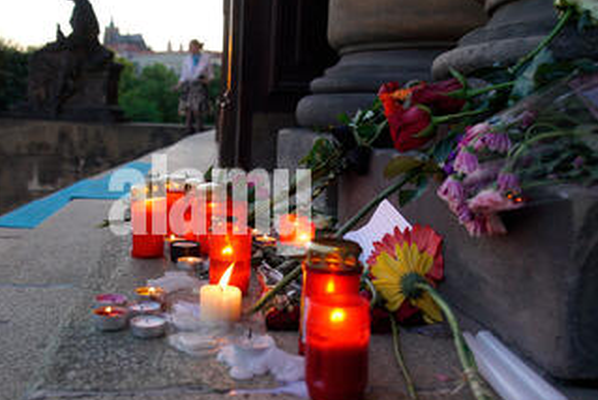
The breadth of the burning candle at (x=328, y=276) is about 62 millimetres.
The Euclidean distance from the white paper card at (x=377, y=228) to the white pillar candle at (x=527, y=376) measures 411 millimetres.
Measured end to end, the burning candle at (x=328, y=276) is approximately 123 millimetres.
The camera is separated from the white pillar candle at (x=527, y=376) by 862 millimetres.
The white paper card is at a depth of 1236 millimetres.
